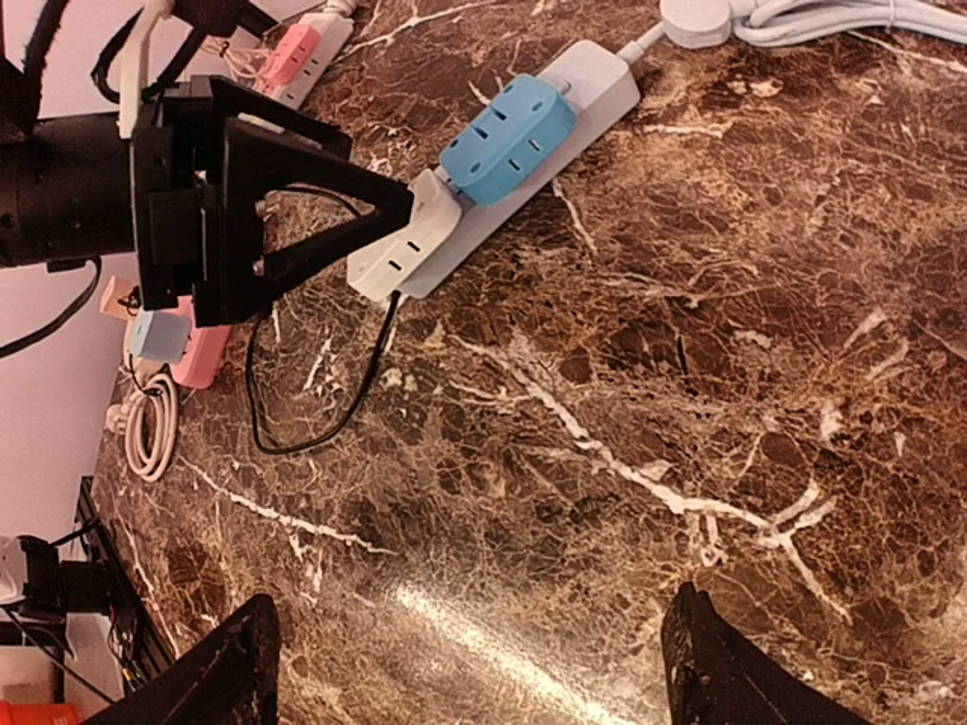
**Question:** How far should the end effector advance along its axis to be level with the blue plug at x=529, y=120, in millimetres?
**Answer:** Around 173 millimetres to go.

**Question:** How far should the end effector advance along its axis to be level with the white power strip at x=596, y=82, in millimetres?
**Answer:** Around 204 millimetres to go.

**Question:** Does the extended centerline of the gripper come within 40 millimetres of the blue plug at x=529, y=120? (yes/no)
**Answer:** no

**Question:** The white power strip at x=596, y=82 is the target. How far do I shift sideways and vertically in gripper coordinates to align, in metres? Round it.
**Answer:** Go 0.06 metres right and 0.12 metres up.

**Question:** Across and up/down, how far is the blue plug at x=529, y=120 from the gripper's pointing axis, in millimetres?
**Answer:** It's 25 millimetres right and 93 millimetres up in the gripper's frame.

